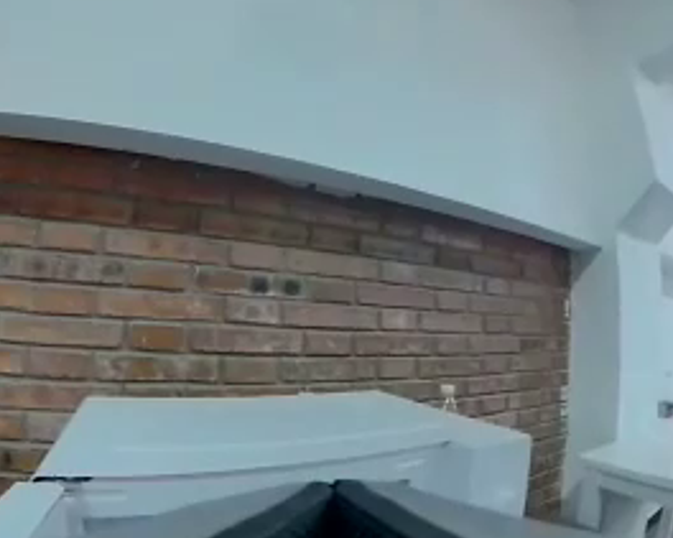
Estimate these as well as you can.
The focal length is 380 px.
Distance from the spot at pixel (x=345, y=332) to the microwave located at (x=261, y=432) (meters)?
0.536 meters
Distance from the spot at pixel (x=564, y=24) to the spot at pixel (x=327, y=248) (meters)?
1.477 meters
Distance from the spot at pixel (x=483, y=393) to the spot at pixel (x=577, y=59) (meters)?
1.393 meters
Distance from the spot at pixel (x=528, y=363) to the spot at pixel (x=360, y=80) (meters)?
0.992 meters
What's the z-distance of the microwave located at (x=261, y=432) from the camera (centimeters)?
34.9 centimeters
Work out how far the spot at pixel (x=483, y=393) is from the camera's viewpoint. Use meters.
1.049 meters
